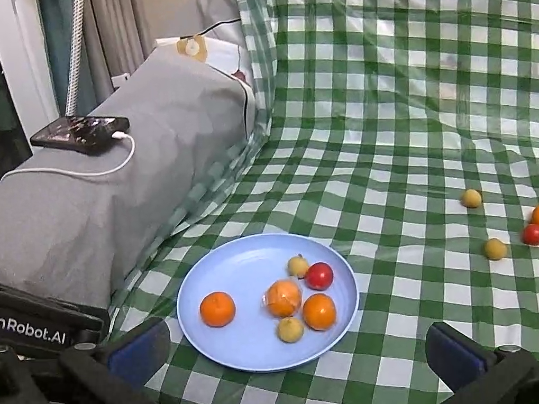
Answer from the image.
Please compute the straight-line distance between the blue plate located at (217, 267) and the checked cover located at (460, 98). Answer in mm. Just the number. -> 542
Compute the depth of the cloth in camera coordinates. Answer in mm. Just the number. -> 430
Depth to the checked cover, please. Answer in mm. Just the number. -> 678
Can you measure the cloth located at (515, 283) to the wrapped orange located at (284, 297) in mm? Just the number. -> 280
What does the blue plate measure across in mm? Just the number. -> 197
